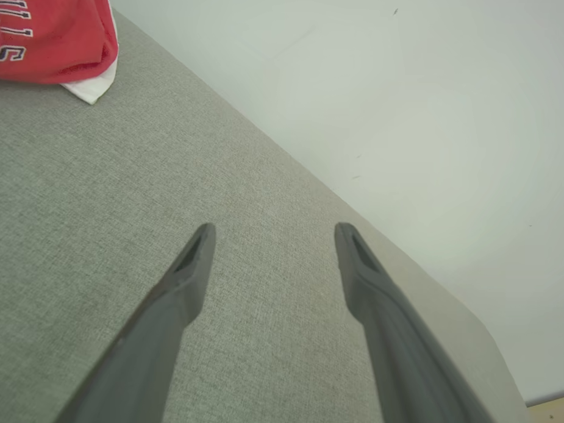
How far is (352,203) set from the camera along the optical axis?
2.273 ft

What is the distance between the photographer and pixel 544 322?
869 mm

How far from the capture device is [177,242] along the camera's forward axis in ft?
0.662

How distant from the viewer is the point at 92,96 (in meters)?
0.220

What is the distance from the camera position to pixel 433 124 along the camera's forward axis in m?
0.587

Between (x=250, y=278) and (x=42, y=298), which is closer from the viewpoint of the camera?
(x=42, y=298)

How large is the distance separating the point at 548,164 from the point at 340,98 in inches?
18.25

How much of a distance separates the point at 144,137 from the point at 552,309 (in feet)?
3.739

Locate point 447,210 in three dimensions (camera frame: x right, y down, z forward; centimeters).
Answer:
(38.3, -0.2, 68.7)

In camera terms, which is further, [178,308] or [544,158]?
[544,158]

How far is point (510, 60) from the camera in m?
0.518

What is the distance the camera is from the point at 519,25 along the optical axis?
19.21 inches

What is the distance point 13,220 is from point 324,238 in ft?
0.904

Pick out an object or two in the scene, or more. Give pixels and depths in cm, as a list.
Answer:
- garment (3, 33): 16.0 cm

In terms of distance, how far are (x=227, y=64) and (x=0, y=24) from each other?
1.394ft

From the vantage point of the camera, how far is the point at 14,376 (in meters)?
0.114

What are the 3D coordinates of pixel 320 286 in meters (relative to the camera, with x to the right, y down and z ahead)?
(0.037, 0.072, 0.280)

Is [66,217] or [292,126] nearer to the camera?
[66,217]
